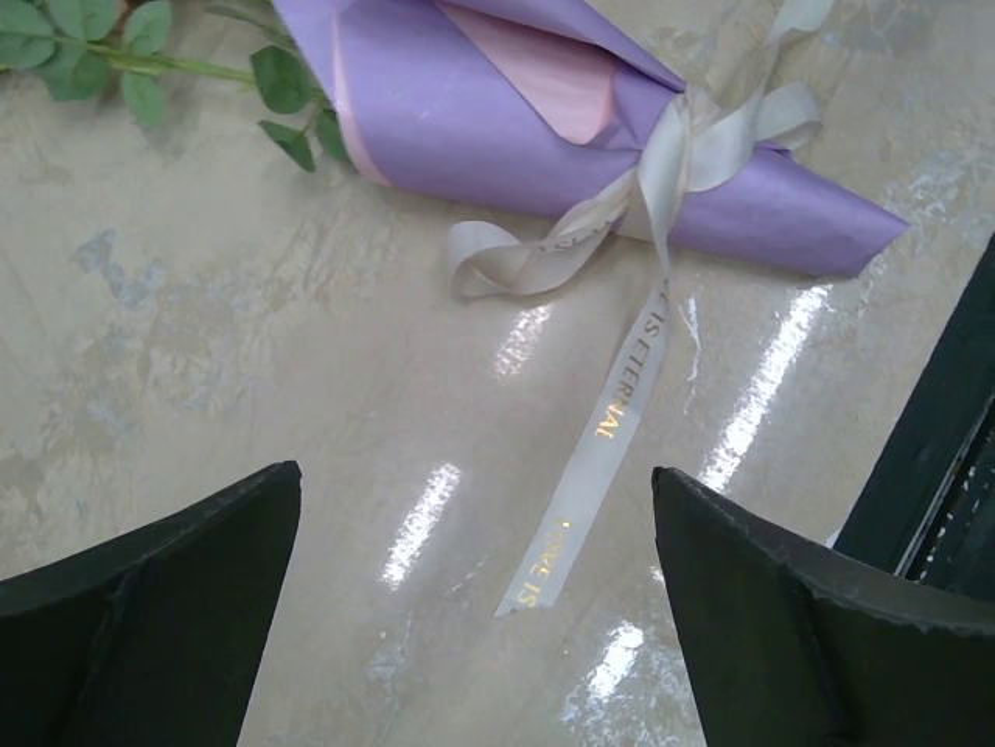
Say the depth of the cream ribbon at pixel x=700, y=147.

0.274 metres

Give me the side offset to the cream ribbon at pixel x=700, y=147, measured from the fingertips.

right by 0.097 metres

The lilac paper cone at pixel x=440, y=125 right of the gripper?

no

